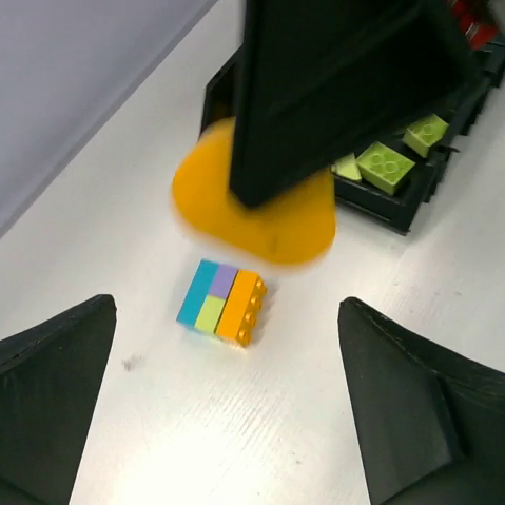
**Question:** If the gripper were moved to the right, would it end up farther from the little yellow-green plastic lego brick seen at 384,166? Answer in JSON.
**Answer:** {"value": false}

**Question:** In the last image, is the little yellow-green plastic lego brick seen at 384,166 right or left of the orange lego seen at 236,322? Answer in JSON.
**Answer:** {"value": "right"}

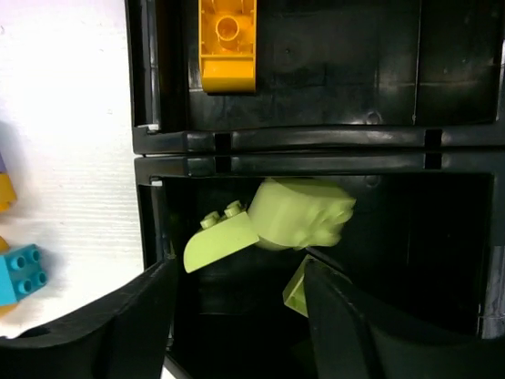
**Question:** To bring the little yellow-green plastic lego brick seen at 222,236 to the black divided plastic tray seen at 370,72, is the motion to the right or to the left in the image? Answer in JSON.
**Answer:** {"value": "right"}

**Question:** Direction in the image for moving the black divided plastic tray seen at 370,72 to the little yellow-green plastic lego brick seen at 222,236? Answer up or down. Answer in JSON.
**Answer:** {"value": "down"}

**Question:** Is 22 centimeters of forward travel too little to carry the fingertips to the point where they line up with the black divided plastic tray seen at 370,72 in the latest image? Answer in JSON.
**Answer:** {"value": false}

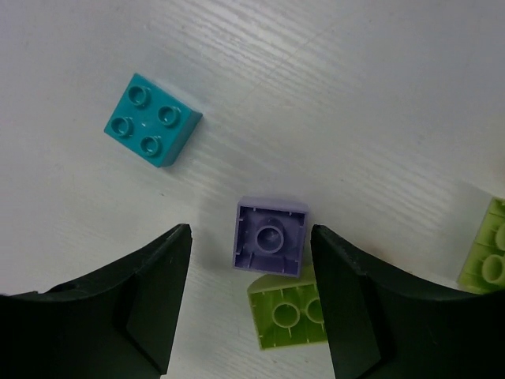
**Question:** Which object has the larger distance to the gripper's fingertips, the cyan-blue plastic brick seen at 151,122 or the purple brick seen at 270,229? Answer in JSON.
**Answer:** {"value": "cyan-blue plastic brick"}

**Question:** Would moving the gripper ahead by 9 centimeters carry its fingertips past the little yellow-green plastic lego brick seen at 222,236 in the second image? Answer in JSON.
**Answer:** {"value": true}

